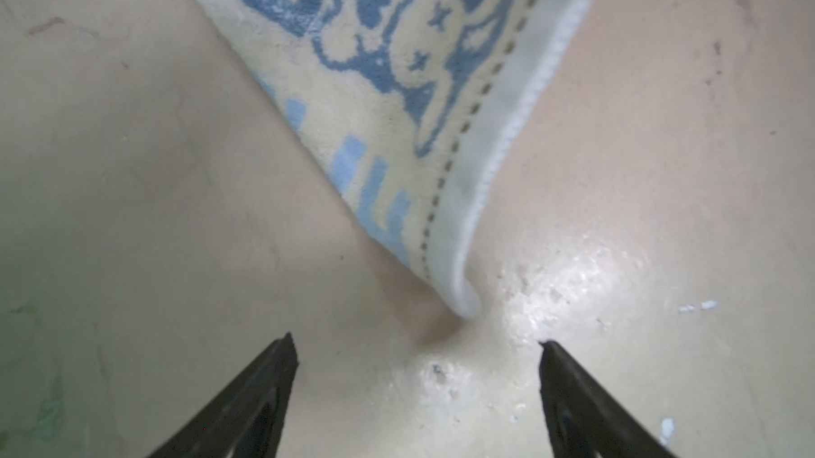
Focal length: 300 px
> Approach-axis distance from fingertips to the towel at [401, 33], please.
8.1 cm
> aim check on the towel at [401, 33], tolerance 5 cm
no
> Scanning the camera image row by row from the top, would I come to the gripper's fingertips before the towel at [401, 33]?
no
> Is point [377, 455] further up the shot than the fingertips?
no
